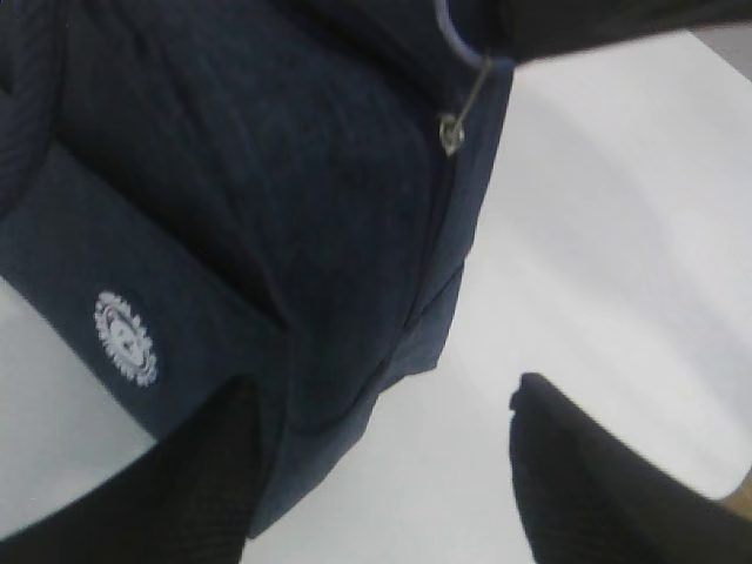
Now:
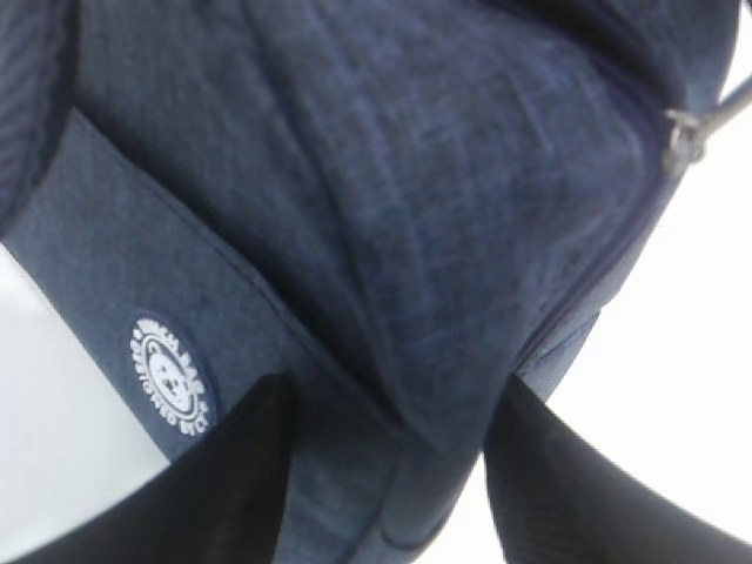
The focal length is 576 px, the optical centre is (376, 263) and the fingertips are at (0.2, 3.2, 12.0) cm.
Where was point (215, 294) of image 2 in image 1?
[153, 263]
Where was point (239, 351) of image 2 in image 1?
[173, 306]
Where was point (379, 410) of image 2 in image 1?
[275, 327]
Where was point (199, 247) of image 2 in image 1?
[137, 228]
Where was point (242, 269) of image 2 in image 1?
[169, 241]
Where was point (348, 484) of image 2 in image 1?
[265, 391]
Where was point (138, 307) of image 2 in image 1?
[98, 283]
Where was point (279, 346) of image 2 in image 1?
[200, 296]
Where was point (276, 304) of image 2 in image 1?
[196, 264]
